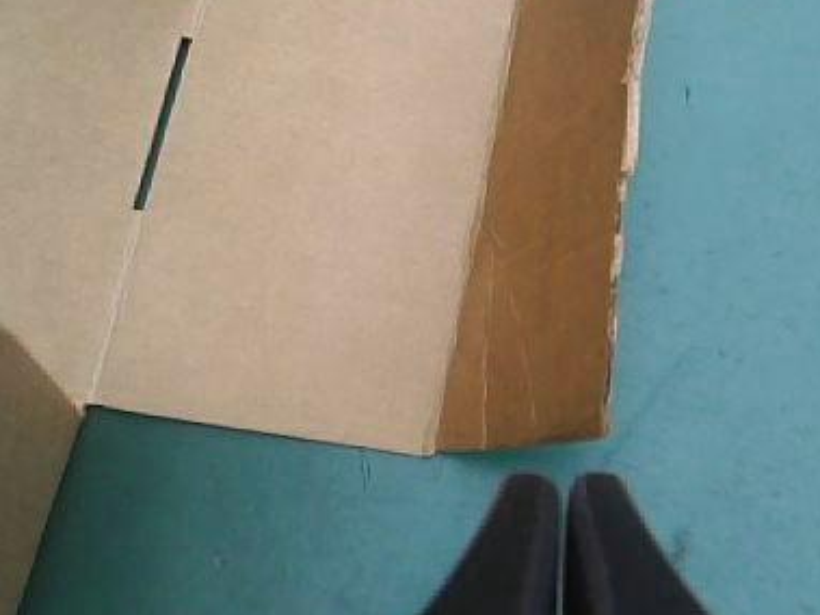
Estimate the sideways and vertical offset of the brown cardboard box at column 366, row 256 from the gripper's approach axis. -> Left 6.0cm; down 4.2cm
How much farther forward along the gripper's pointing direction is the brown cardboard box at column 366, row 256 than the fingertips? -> 21.3cm
